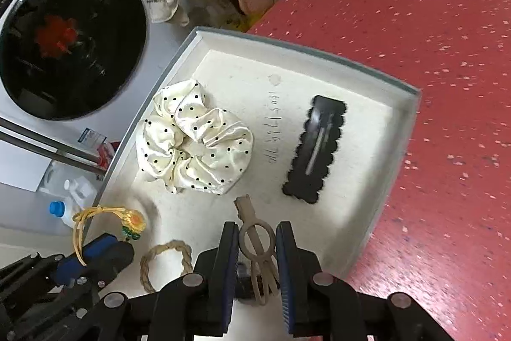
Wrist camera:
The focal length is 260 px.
Operator: what is distance of the black scalloped barrette at (315, 150) to the camera
Measure in cm.
Robot: 18.9 cm
Operator: From the image, estimate how long the black scalloped barrette at (315, 150) really is. Measure in cm.
Robot: 8.0 cm
Operator: please estimate depth for the red speckled table at (452, 46)
Measure in cm.
Robot: 18.2 cm
Operator: How wide does the hand have to open to take the black scalloped barrette at (315, 150)? Measure in cm.
Robot: 2.7 cm
Operator: Give me the range from the camera to the front-loading washing machine at (72, 46). Measure in cm.
Robot: 55.7 cm
Operator: distance camera the cream polka-dot scrunchie at (194, 143)
Measure in cm.
Robot: 20.9 cm
